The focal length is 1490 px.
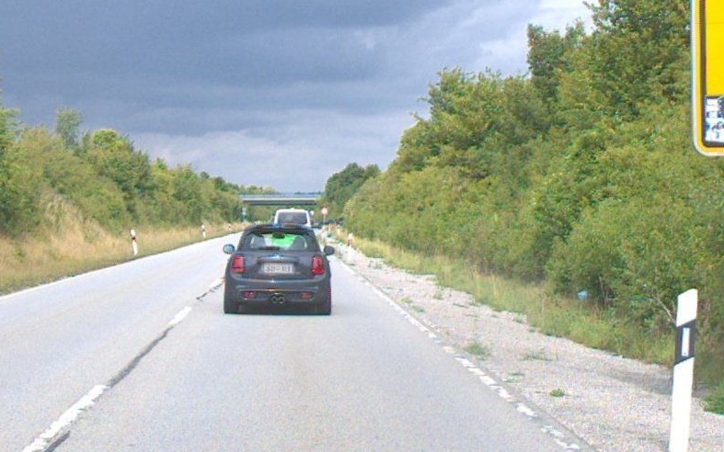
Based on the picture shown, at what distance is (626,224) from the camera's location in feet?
81.8

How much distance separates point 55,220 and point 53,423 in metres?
54.8

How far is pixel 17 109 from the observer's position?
57.1 m

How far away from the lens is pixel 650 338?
20620 millimetres

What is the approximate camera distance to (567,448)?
9.93 metres

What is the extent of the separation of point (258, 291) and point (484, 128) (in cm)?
3805

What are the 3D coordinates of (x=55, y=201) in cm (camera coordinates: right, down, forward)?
(-1498, -114, 7221)

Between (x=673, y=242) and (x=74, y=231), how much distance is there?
2014 inches

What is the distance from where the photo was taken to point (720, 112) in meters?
12.8

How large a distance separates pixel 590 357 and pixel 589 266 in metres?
8.37

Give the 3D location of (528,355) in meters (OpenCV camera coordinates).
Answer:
(1.99, 1.49, 17.84)

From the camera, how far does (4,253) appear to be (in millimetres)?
45096

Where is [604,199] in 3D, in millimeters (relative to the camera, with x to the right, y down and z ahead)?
(4457, -459, 27419)

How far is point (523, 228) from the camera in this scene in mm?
38619

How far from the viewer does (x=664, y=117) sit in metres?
34.6

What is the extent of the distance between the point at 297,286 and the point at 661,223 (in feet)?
18.1

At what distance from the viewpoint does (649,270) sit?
21780 millimetres
